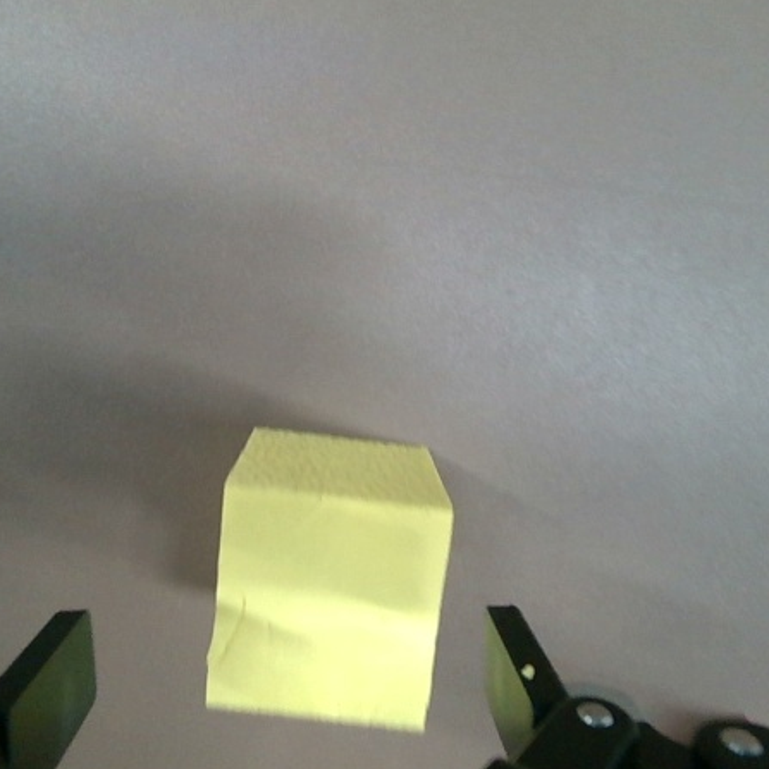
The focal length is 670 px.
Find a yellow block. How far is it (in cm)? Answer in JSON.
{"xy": [336, 539], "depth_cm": 17.6}
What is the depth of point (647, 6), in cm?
20.1
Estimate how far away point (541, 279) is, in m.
0.215
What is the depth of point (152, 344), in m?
0.221
